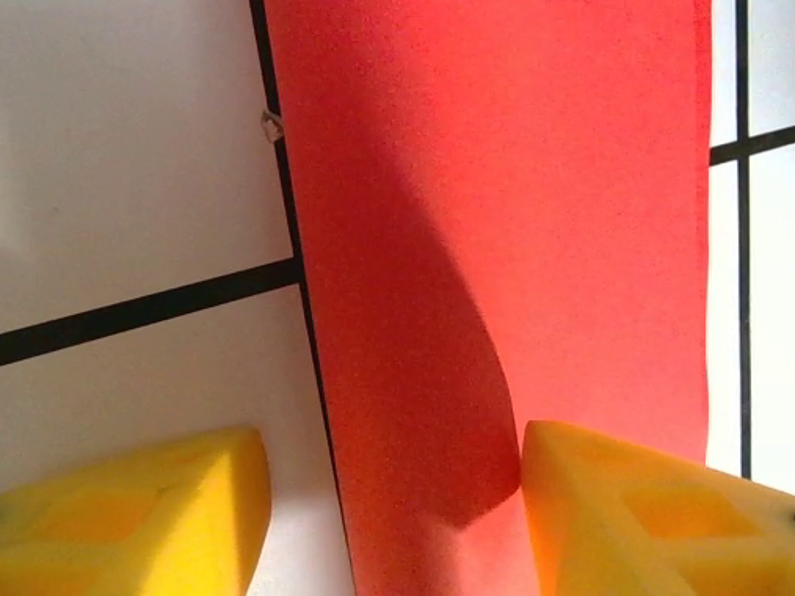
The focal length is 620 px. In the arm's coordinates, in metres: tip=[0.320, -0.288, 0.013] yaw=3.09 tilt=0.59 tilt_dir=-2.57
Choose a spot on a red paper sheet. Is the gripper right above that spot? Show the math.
Red paper sheet: pixel (559, 281)
Spot straight below the gripper: (377, 441)
Gap right in the picture ≈ 0.037 m
Gap up in the picture ≈ 0.021 m
Picture right, in the arm's axes = (cos(yaw), sin(yaw)) = (cos(3.09), sin(3.09)) = (-0.999, 0.052)
Picture up, in the arm's axes = (-sin(yaw), cos(yaw)) = (-0.052, -0.999)
Move = gap right · picture right + gap up · picture up = 0.037 · (-0.999, 0.052) + 0.021 · (-0.052, -0.999) = (-0.038, -0.019) m
New position = tip + move = (0.320, -0.288) + (-0.038, -0.019) = (0.282, -0.307) m
Length of the move = √((-0.038)² + (-0.019)²) = 0.042 m
Lined up (within 0.02 m)? 0.042 ≥ 0.02, so no
